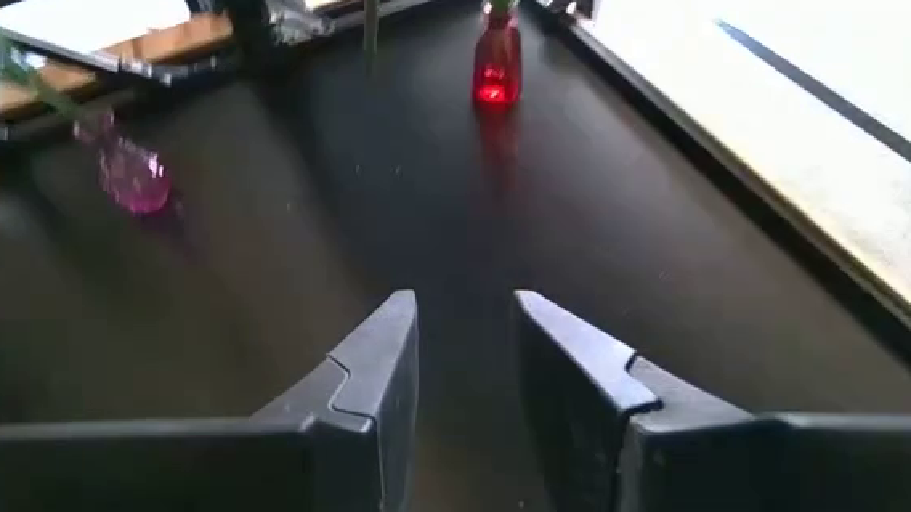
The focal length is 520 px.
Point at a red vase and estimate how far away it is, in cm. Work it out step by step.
Position in the image: (499, 45)
Endpoints: (497, 10), (497, 105)
Size in pixels = 105 - 10 = 95 px
Physical size ~ 10.8 cm
Depth = focal length * physical size / size in pixels = 520 * 10.8 / 95 = 59.1 cm
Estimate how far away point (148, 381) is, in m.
0.45
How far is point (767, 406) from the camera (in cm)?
39.2
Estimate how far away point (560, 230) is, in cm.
50.1
